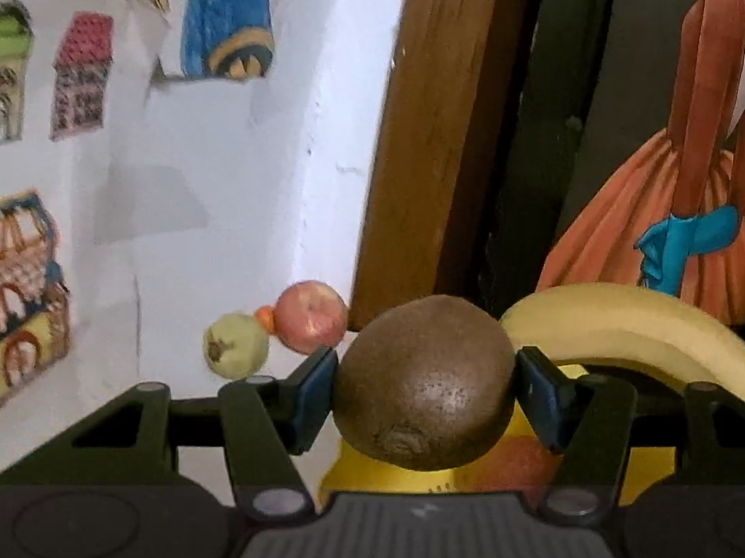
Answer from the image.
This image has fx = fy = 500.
Question: After the wrist spins the camera half a turn around its viewing axis, where would the painted girl be relative to the small green fruit at pixel (x=235, y=346): right or left? Format: JSON
Answer: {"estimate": "left"}

Question: If the small green fruit at pixel (x=235, y=346) and the painted girl traded places, would the small green fruit at pixel (x=235, y=346) end up to the left or right of the painted girl? Format: JSON
Answer: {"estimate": "right"}

Question: Would the small green fruit at pixel (x=235, y=346) need a longer hook than the painted girl to pull it in to the camera? Format: JSON
Answer: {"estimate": "no"}

Question: If they were exactly equal in size, which would fill less of the frame: the small green fruit at pixel (x=235, y=346) or the kiwi? Format: JSON
Answer: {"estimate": "the small green fruit"}

Question: If an ultrasonic sensor beside the lens pinged both, which echo would return last: the kiwi or the apple? Format: JSON
Answer: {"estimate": "the apple"}

Question: Which one, the kiwi or the apple, is not the leftmost of the two? Format: JSON
Answer: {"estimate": "the kiwi"}

